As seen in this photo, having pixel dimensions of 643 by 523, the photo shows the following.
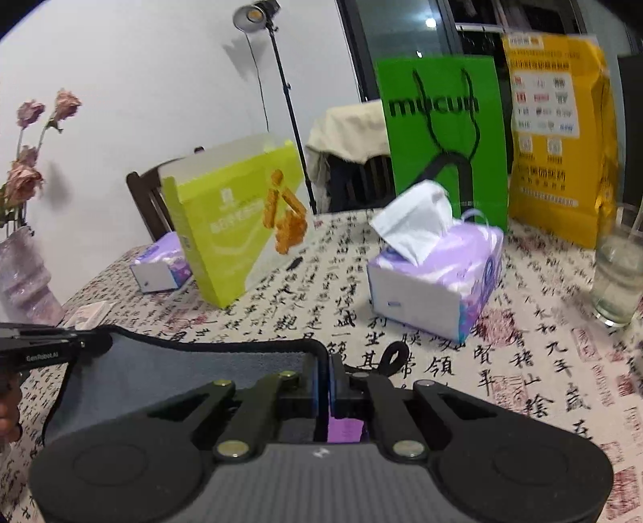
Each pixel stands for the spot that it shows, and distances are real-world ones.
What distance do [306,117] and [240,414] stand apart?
1.77 metres

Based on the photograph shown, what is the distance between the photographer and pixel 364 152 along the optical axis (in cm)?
115.3

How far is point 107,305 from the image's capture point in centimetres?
45.9

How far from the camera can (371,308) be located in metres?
0.32

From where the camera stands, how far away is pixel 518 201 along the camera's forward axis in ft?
1.33

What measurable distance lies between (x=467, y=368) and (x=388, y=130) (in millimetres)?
323

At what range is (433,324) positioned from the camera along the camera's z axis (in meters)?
0.25

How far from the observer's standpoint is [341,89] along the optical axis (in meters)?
1.49

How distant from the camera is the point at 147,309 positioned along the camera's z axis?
435mm

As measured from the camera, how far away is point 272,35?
1173 millimetres

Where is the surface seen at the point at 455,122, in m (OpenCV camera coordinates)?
(0.177, -0.222, 0.324)

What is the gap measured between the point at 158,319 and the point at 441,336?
1.249 feet

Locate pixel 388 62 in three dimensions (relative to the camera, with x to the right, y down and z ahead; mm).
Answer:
(88, -304, 308)

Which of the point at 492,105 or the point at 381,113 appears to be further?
the point at 381,113

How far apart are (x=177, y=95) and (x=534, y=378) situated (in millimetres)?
1410

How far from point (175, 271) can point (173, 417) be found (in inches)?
17.34

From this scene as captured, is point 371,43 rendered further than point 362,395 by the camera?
Yes

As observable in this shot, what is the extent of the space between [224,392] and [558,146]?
1.530ft

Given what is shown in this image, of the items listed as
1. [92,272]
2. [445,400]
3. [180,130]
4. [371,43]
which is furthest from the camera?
[371,43]

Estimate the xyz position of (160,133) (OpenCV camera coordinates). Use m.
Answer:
(-0.620, -0.596, 0.907)

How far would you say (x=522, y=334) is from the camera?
233 millimetres

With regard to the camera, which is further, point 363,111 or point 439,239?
point 363,111

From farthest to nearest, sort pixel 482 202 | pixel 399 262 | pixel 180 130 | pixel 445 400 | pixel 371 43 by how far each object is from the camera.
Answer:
1. pixel 371 43
2. pixel 180 130
3. pixel 482 202
4. pixel 399 262
5. pixel 445 400
